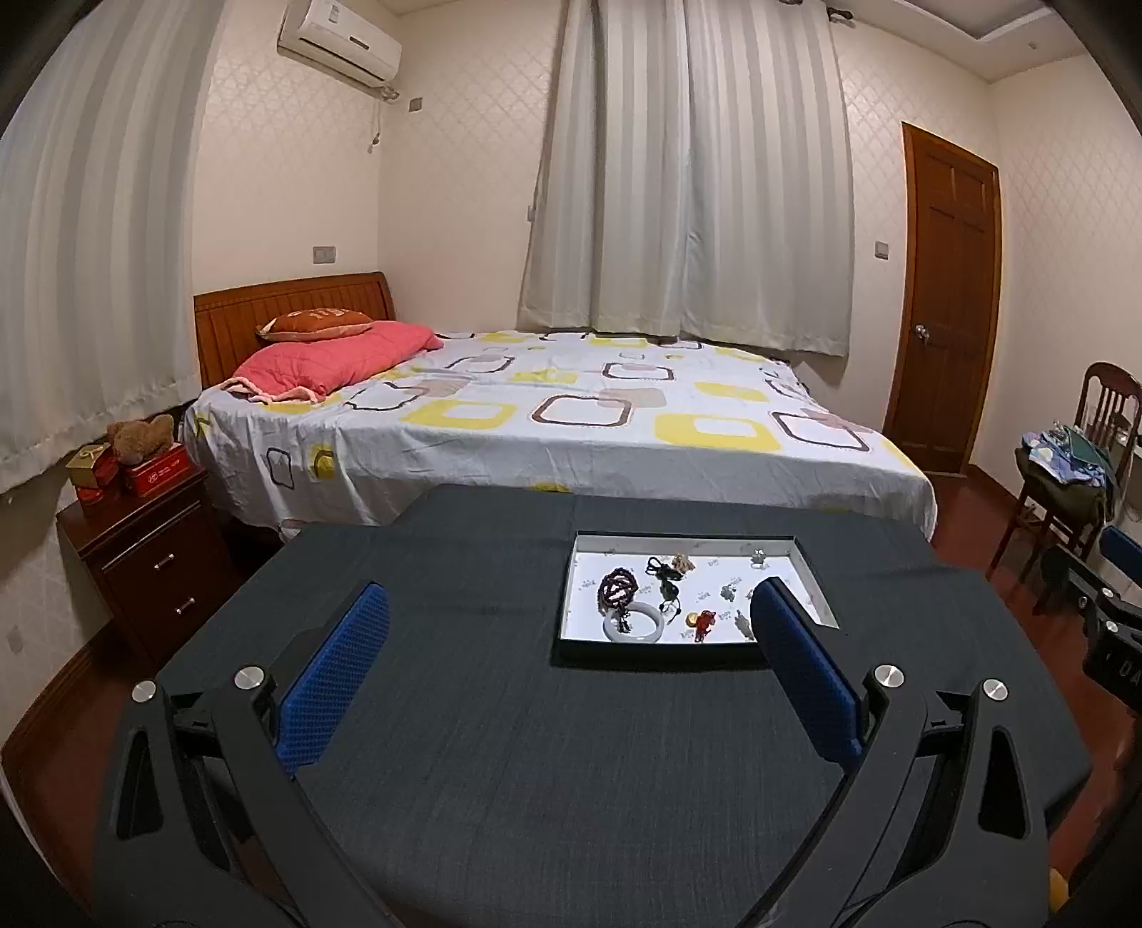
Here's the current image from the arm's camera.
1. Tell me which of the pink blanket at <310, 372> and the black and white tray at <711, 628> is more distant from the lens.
The pink blanket
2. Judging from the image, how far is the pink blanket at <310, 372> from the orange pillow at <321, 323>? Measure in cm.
Approximately 26.8 centimetres
